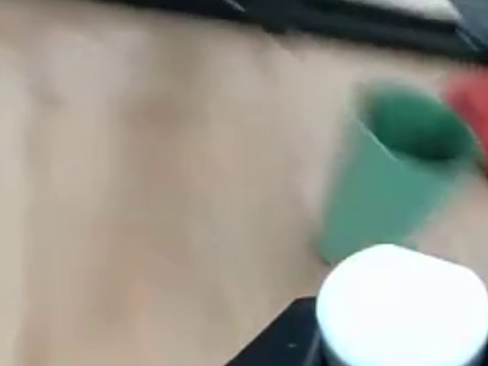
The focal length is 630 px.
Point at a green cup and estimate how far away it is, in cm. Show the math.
Location: (428, 142)
Opposite edges: (339, 166), (446, 198)
Size in the image = √((446 - 339)² + (198 - 166)²) = 112 px
True size ≈ 7.3 cm
Depth = focal length · true size / size in the image = 630 · 7.3 / 112 = 41.1 cm
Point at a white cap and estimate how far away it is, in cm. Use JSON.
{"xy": [401, 308], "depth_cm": 9.6}
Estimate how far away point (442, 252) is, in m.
0.518
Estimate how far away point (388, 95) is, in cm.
41.1
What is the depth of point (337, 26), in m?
0.681
